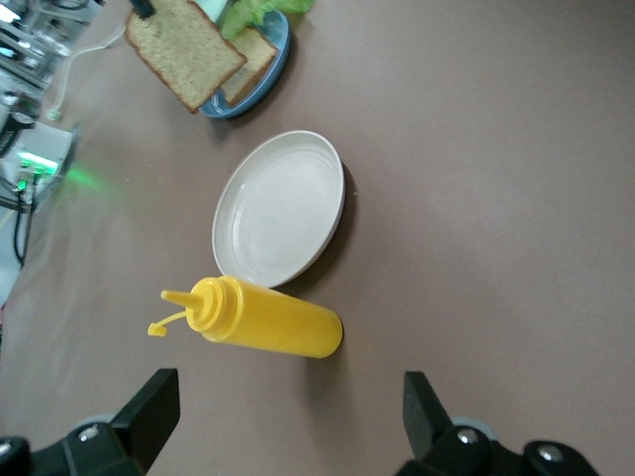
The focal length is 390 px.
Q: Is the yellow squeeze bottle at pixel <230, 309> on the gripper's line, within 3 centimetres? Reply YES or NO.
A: NO
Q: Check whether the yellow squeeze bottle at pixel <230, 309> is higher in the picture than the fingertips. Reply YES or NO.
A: YES
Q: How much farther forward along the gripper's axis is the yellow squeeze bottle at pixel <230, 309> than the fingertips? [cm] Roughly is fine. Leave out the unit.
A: 9
